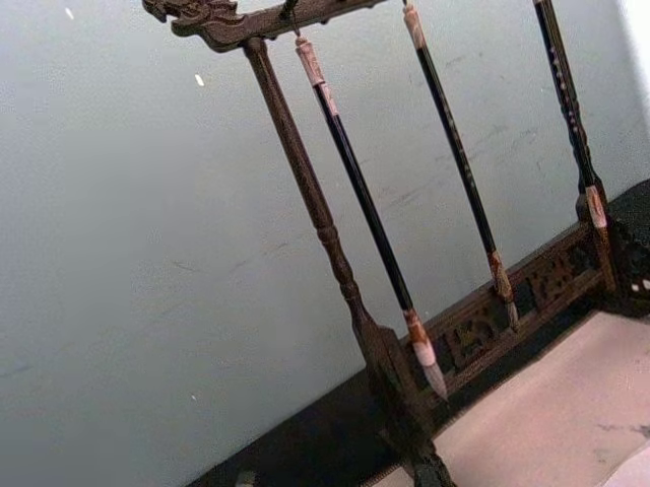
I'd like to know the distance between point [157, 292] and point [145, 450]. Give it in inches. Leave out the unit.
6.3

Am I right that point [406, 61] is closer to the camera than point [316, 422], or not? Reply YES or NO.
NO

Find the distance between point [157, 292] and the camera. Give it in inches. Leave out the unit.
15.0

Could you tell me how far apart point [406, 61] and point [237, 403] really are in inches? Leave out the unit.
16.2

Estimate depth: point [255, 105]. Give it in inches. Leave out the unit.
15.4

